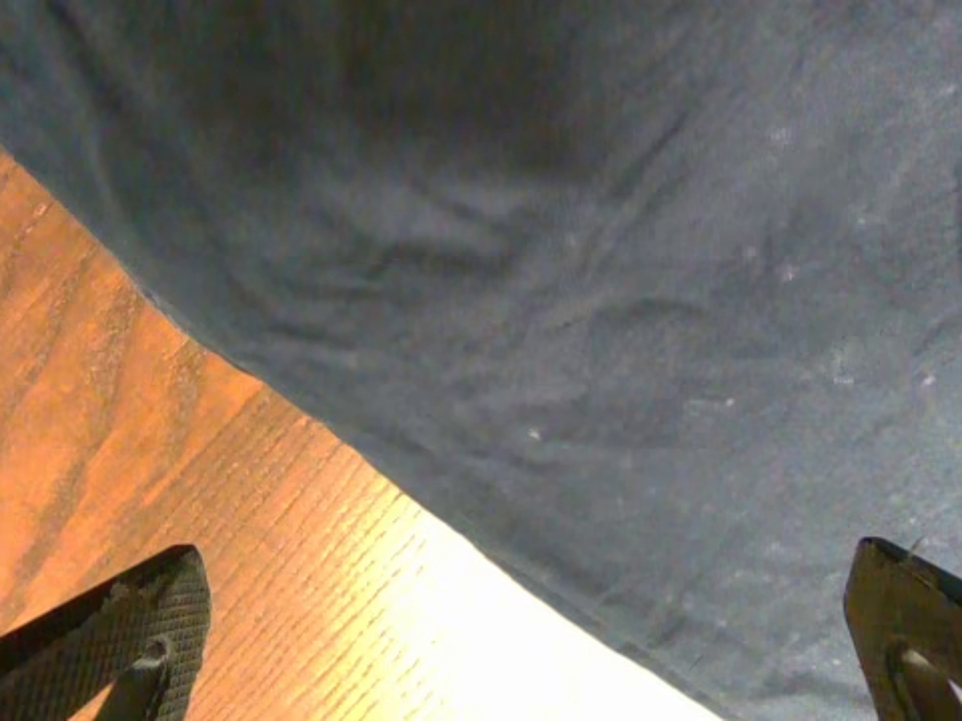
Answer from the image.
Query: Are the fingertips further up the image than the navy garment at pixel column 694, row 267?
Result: no
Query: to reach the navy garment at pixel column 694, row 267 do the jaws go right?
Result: yes
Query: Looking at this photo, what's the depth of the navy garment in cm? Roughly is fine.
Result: 18 centimetres
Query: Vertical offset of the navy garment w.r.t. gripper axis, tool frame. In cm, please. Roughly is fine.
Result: 2 centimetres up
